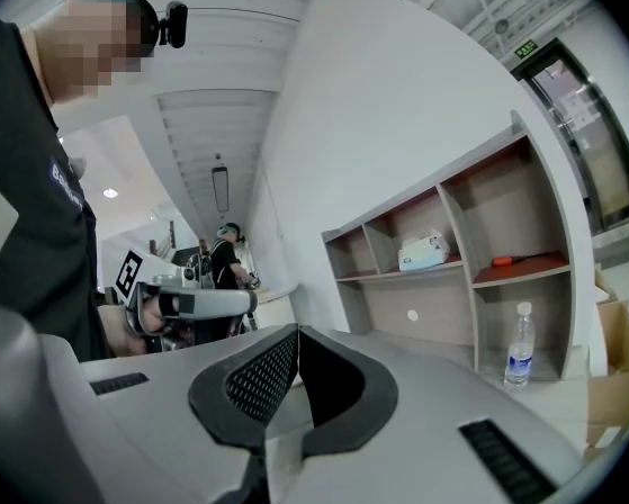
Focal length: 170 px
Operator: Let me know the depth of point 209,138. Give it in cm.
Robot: 145.6 cm
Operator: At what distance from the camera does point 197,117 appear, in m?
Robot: 1.145 m
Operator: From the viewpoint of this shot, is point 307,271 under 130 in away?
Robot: yes
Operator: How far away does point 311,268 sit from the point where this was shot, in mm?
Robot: 1402 mm
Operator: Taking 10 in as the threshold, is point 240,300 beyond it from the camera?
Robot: no
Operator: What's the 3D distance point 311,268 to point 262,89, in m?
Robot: 1.671 m
